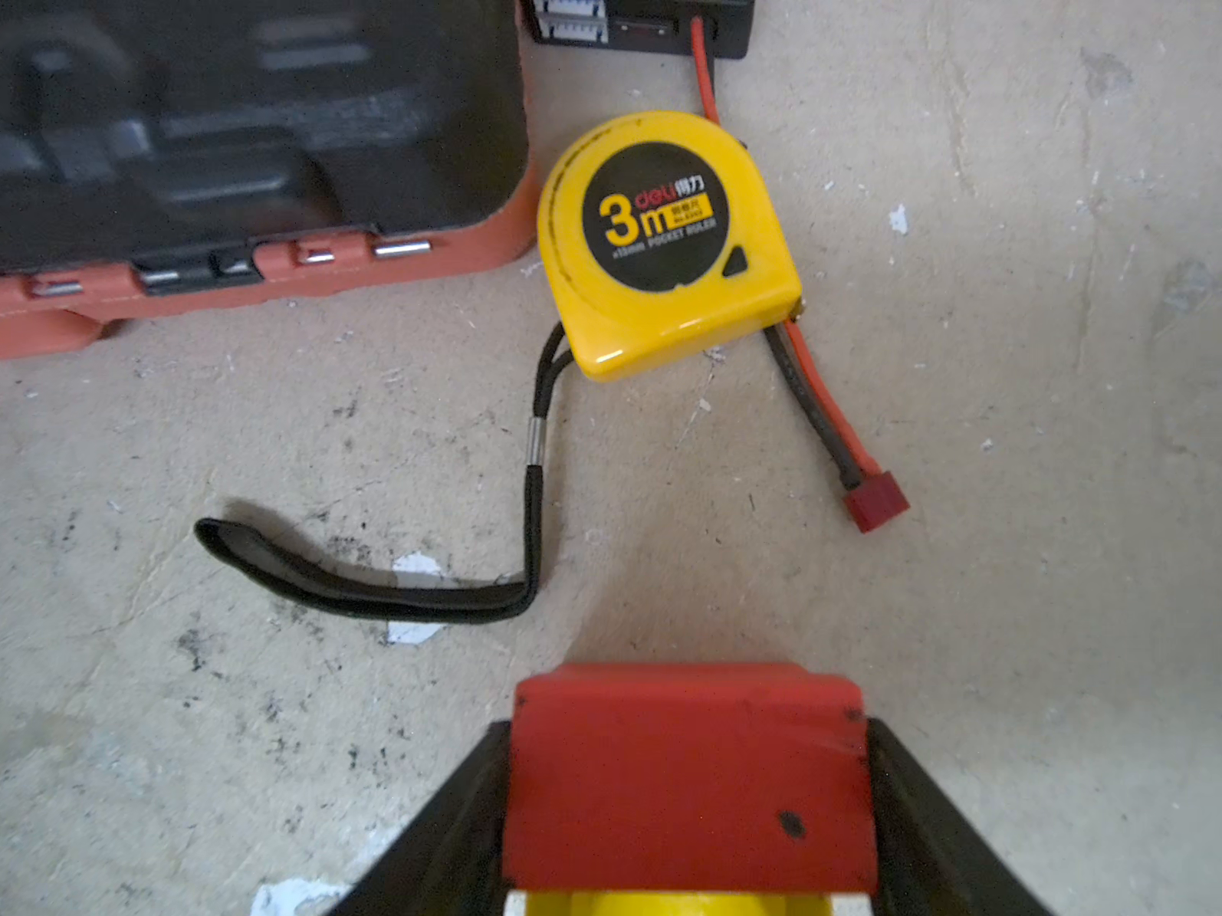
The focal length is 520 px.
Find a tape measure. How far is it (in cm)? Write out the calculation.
Location: (667, 263)
Edge pixels: (547, 273), (768, 196)
Apparent size = √((768 − 547)² + (273 − 196)²) = 234 px
True size ≈ 5.5 cm
Distance from the camera = focal length × true size ÷ apparent size = 520 × 5.5 ÷ 234 = 12.2 cm
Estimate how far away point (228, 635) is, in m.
0.130
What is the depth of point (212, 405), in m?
0.139
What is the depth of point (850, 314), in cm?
14.8
